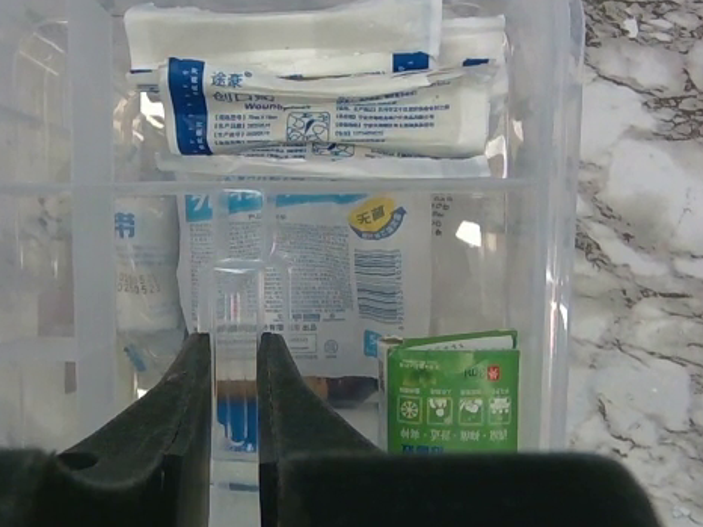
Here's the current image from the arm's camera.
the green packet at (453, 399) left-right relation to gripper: Right
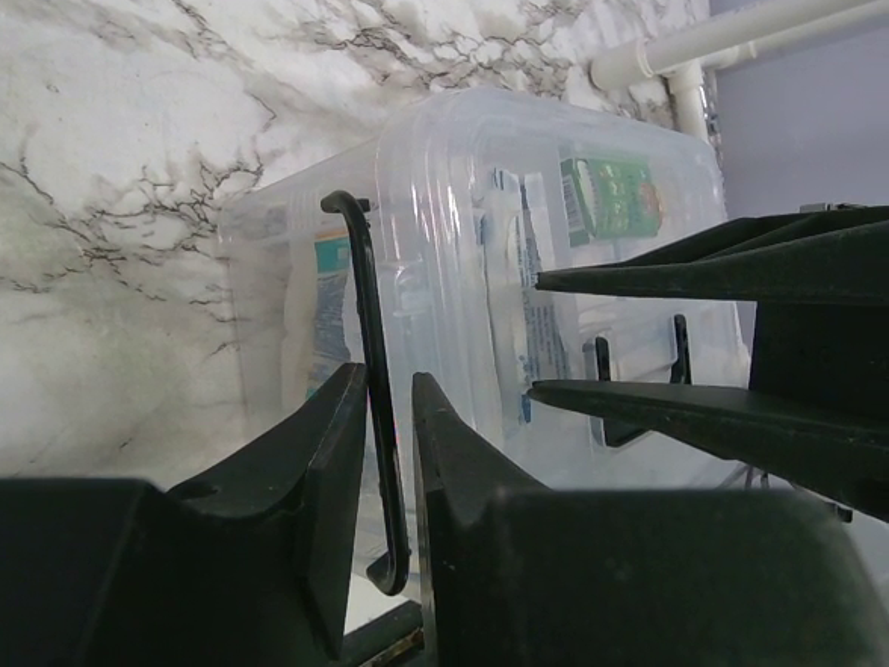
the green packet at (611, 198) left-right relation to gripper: Right
